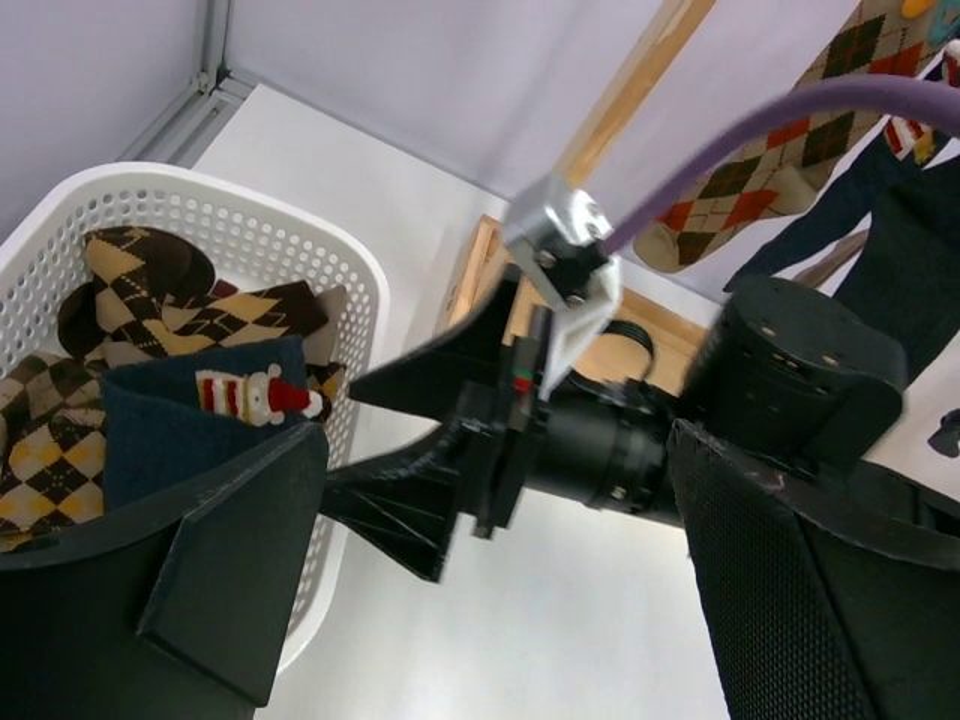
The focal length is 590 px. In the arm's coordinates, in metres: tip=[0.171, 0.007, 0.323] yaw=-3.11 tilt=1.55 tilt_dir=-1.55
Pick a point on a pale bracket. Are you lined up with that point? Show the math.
Pale bracket: pixel (579, 326)
Spot straight below the gripper: (279, 667)
Gap right in the image: about 0.044 m
Gap up in the image: about 0.070 m
Image right, in the arm's axes = (cos(yaw), sin(yaw)) = (cos(-3.11), sin(-3.11)) = (-1.000, -0.032)
Image up, in the arm's axes = (-sin(yaw), cos(yaw)) = (0.032, -1.000)
Move = gap right * image right + gap up * image up = 0.044 * (-1.000, -0.032) + 0.070 * (0.032, -1.000) = (-0.042, -0.071) m
Target = tip + move = (0.171, 0.007) + (-0.042, -0.071) = (0.129, -0.064) m
Length of the move = sqrt((-0.042)^2 + (-0.071)^2) = 0.082 m
Lined up (within 0.02 m)? 0.082 >= 0.02, so no
